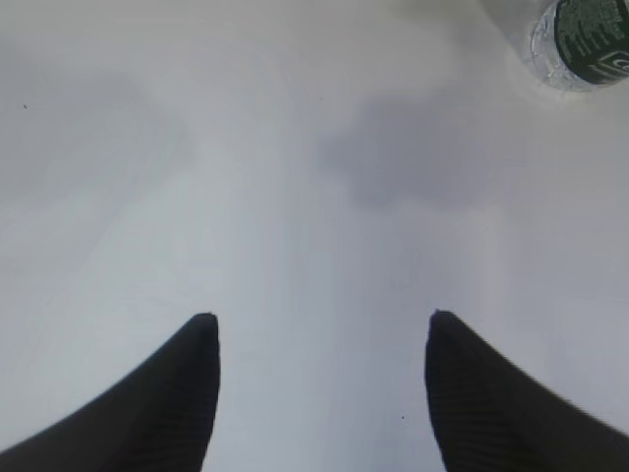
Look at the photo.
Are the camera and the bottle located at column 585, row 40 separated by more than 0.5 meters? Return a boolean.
false
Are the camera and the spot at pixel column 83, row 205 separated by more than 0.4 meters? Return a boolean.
false
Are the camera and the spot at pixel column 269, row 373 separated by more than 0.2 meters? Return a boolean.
true
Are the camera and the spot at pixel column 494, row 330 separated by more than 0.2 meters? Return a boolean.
true
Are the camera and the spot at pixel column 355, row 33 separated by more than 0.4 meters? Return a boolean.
false
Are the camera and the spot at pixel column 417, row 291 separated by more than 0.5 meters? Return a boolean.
false
